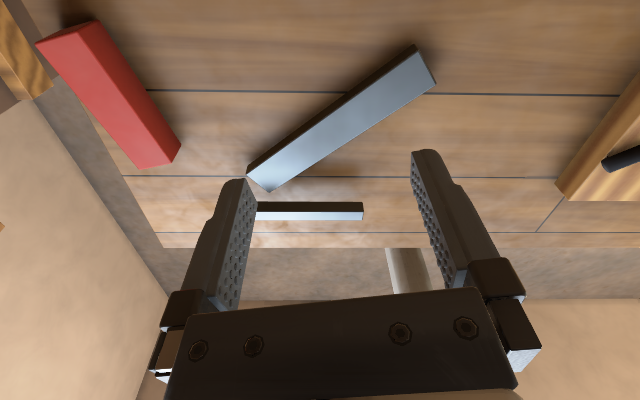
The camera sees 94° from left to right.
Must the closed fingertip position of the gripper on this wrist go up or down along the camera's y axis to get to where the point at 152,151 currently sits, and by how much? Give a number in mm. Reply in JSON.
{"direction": "up", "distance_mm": 40}

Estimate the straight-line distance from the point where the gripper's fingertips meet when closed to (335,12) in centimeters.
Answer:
19.2

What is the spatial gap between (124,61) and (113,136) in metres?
0.071

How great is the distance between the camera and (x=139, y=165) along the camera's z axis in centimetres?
31.7

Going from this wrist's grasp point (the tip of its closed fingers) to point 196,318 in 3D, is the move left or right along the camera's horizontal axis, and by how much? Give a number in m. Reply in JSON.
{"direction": "left", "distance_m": 0.034}

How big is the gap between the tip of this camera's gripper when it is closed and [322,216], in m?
0.241

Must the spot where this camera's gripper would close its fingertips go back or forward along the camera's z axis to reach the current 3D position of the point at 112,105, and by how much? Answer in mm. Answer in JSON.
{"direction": "forward", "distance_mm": 139}

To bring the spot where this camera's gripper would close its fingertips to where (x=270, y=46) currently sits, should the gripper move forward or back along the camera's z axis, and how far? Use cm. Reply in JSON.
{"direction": "forward", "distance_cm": 13.9}

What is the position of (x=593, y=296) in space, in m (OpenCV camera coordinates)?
(2.059, 0.727, 2.259)

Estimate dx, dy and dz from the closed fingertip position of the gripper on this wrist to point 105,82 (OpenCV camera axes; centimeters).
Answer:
(-18.6, -9.1, 12.5)

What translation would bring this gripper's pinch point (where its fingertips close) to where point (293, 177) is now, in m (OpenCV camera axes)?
(-0.037, -0.019, 0.247)

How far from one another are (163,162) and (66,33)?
0.126m

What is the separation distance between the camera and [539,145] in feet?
1.145

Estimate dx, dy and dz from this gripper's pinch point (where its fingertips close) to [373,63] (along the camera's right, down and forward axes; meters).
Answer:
(0.046, -0.119, 0.151)

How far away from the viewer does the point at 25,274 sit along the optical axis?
1.085m

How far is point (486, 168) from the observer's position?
1.220 feet

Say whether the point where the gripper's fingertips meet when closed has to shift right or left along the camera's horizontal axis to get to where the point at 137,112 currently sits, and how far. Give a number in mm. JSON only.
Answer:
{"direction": "left", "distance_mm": 172}

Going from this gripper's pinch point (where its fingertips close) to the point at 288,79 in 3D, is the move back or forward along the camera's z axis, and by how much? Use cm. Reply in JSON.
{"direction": "forward", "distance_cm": 16.0}

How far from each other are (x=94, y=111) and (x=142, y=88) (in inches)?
1.83

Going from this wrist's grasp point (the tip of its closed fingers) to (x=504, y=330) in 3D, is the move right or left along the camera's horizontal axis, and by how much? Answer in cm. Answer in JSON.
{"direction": "right", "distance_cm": 3.8}
